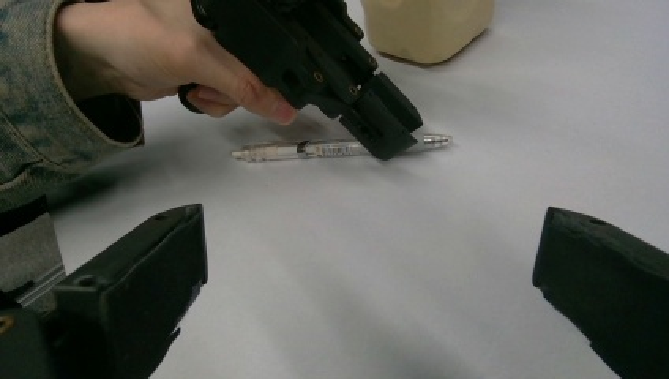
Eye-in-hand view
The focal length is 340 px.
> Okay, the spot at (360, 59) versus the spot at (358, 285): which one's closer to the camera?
spot at (358, 285)
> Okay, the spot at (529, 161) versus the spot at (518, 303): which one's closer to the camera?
spot at (518, 303)
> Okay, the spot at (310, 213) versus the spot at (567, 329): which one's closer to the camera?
spot at (567, 329)
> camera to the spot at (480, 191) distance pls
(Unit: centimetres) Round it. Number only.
18
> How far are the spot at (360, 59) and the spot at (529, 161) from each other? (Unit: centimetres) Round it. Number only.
11
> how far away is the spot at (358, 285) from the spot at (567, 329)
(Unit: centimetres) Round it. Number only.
8
